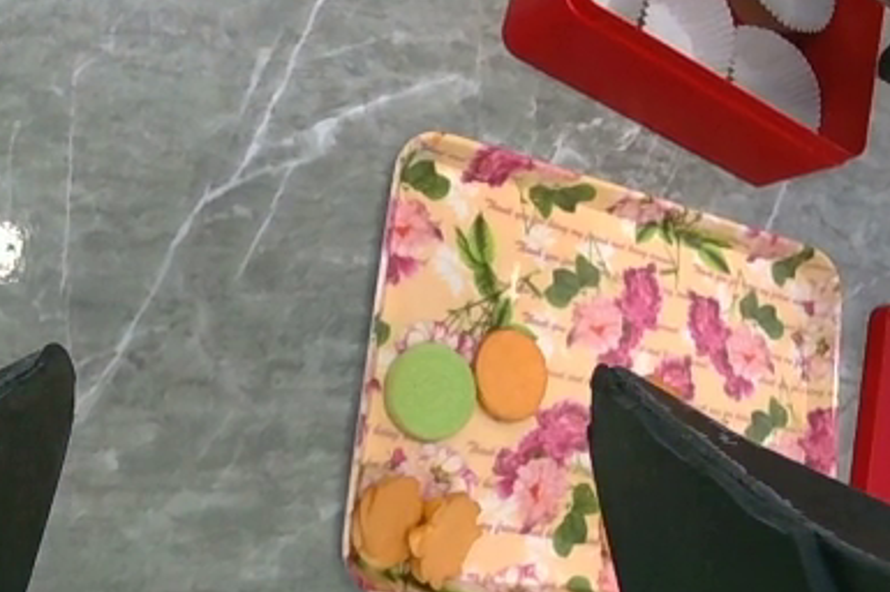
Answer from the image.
(1) If I pad the canvas so the floral tray located at [720, 311] ends up centred, which side needs no padding, left or right?
Solution: left
(2) In an upside-down mirrored copy of this picture, flipped only top to bottom, which half holds the part of the floral tray located at [720, 311]: right or left?
Solution: right
